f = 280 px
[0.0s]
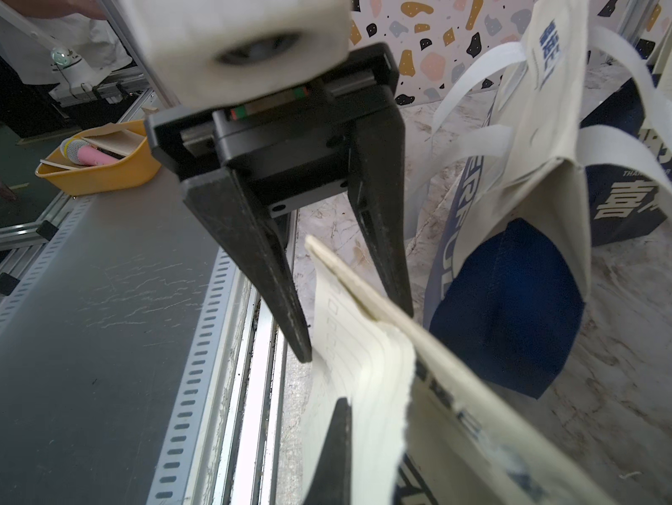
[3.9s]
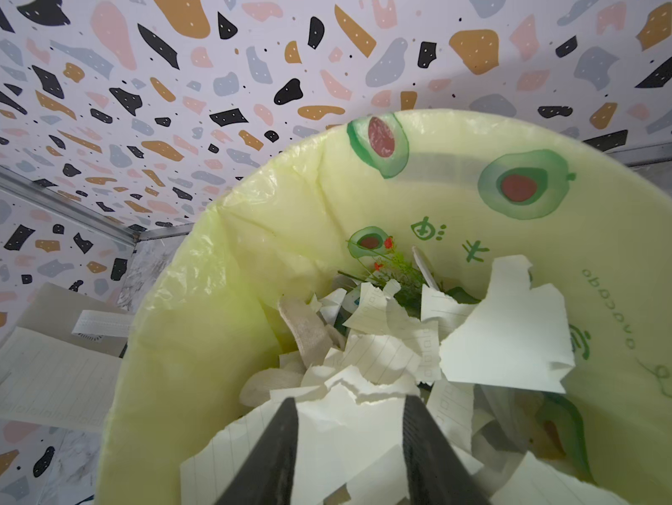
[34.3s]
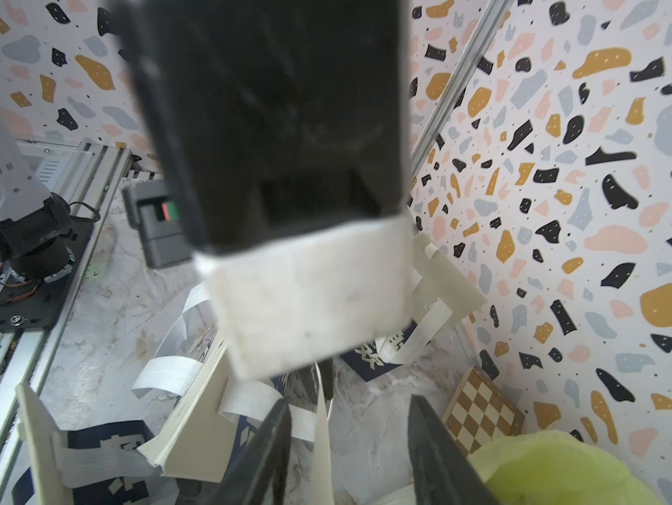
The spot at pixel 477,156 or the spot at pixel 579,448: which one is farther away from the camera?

the spot at pixel 477,156

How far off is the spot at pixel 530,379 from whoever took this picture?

51.7cm

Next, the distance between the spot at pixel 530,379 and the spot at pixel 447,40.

68.7cm

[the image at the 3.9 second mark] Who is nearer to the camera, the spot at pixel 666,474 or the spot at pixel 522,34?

the spot at pixel 666,474

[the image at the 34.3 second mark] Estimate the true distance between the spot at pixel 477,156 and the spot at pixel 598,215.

28.2cm

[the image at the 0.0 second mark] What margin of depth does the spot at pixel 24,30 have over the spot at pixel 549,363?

71.9cm

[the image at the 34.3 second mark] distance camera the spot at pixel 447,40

61.9cm

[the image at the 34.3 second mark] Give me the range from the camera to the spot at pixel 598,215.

41.7cm

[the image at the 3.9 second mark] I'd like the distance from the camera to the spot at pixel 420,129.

15.1cm

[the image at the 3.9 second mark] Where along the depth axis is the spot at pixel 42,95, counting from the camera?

43.2cm

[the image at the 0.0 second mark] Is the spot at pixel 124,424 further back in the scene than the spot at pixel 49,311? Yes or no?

no

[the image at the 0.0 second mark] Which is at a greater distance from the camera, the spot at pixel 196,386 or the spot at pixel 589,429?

the spot at pixel 196,386

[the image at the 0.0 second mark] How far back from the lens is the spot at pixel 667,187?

11.1cm

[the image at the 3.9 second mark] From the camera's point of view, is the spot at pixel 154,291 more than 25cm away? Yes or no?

no

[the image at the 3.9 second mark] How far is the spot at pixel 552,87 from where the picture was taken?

32.5cm

